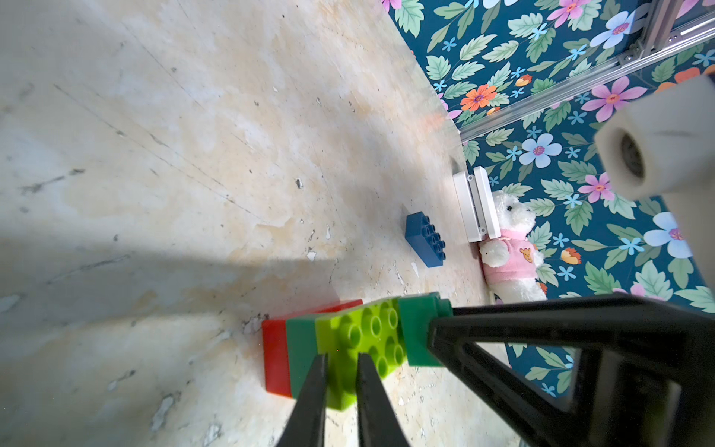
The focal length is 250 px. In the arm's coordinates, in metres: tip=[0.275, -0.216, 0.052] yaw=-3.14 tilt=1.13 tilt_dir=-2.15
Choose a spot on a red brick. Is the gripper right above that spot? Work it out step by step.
Red brick: at (276, 356)
Where the gripper would land: (344, 366)
Offset right in the picture ≈ -0.010 m
Offset up in the picture ≈ 0.003 m
Picture right, in the arm's axes = (cos(yaw), sin(yaw)) = (cos(-3.14), sin(-3.14)) = (-1.000, -0.002)
Picture up, in the arm's axes = (-sin(yaw), cos(yaw)) = (0.002, -1.000)
Move = offset right × picture right + offset up × picture up = -0.010 × (-1.000, -0.002) + 0.003 × (0.002, -1.000) = (0.010, -0.003) m
Goal = tip + move = (0.275, -0.216) + (0.010, -0.003) = (0.285, -0.219) m
Length of the move = √(0.010² + (-0.003)²) = 0.010 m
Lined up (within 0.02 m)? 0.010 < 0.02, so yes
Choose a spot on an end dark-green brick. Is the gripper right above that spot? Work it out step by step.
End dark-green brick: at (415, 333)
Where the gripper would land: (344, 366)
Offset right in the picture ≈ 0.036 m
Offset up in the picture ≈ 0.011 m
Picture right, in the arm's axes = (cos(yaw), sin(yaw)) = (cos(-3.14), sin(-3.14)) = (-1.000, -0.002)
Picture up, in the arm's axes = (-sin(yaw), cos(yaw)) = (0.002, -1.000)
Move = offset right × picture right + offset up × picture up = 0.036 × (-1.000, -0.002) + 0.011 × (0.002, -1.000) = (-0.036, -0.011) m
Goal = tip + move = (0.275, -0.216) + (-0.036, -0.011) = (0.239, -0.227) m
Length of the move = √((-0.036)² + (-0.011)²) = 0.038 m
Lined up (within 0.02 m)? 0.038 ≥ 0.02, so no
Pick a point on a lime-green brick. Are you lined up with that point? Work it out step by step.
Lime-green brick: at (371, 333)
Where the gripper would land: (344, 366)
Offset right in the picture ≈ 0.004 m
Offset up in the picture ≈ 0.011 m
Picture right, in the arm's axes = (cos(yaw), sin(yaw)) = (cos(-3.14), sin(-3.14)) = (-1.000, -0.002)
Picture up, in the arm's axes = (-sin(yaw), cos(yaw)) = (0.002, -1.000)
Move = offset right × picture right + offset up × picture up = 0.004 × (-1.000, -0.002) + 0.011 × (0.002, -1.000) = (-0.004, -0.011) m
Goal = tip + move = (0.275, -0.216) + (-0.004, -0.011) = (0.271, -0.227) m
Length of the move = √((-0.004)² + (-0.011)²) = 0.012 m
Lined up (within 0.02 m)? 0.012 < 0.02, so yes
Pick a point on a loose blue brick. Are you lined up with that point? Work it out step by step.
Loose blue brick: at (423, 239)
Where the gripper would land: (344, 366)
Offset right in the picture ≈ 0.155 m
Offset up in the picture ≈ 0.095 m
Picture right, in the arm's axes = (cos(yaw), sin(yaw)) = (cos(-3.14), sin(-3.14)) = (-1.000, -0.002)
Picture up, in the arm's axes = (-sin(yaw), cos(yaw)) = (0.002, -1.000)
Move = offset right × picture right + offset up × picture up = 0.155 × (-1.000, -0.002) + 0.095 × (0.002, -1.000) = (-0.155, -0.095) m
Goal = tip + move = (0.275, -0.216) + (-0.155, -0.095) = (0.120, -0.311) m
Length of the move = √((-0.155)² + (-0.095)²) = 0.182 m
Lined up (within 0.02 m)? 0.182 ≥ 0.02, so no
